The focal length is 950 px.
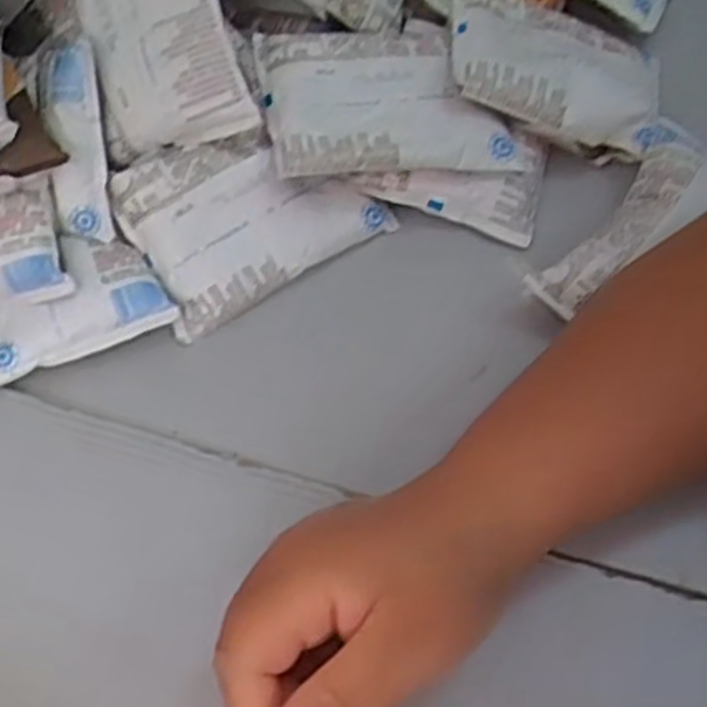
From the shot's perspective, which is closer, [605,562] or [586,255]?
[605,562]

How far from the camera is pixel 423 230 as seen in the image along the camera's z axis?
0.492 metres

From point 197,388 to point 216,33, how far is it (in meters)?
0.171

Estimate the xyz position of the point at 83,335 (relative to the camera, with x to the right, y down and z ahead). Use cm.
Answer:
(-13.0, -0.9, 45.3)

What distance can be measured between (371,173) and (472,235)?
6.1 centimetres

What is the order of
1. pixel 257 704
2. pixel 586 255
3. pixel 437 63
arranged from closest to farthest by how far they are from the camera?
pixel 257 704, pixel 586 255, pixel 437 63

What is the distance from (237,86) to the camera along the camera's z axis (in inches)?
17.86

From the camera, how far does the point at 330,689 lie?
0.994 ft

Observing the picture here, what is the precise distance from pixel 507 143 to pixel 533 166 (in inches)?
0.97

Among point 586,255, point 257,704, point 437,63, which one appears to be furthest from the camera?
point 437,63

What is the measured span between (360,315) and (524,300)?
0.266 feet

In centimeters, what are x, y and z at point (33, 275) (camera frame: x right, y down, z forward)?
(-15.2, -3.7, 44.6)

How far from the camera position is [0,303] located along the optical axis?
0.453m

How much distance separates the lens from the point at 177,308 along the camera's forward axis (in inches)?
18.23

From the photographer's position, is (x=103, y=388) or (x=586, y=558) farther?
(x=103, y=388)

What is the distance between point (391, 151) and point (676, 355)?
0.173 m

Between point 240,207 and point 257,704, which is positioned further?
point 240,207

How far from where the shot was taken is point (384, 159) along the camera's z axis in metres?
0.469

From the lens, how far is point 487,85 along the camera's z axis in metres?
0.472

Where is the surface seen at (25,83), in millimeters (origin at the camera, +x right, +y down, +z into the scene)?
(-162, -134, 462)

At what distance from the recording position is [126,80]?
458 millimetres

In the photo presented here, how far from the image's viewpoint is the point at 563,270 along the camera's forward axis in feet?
1.462

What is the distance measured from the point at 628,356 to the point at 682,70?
255mm
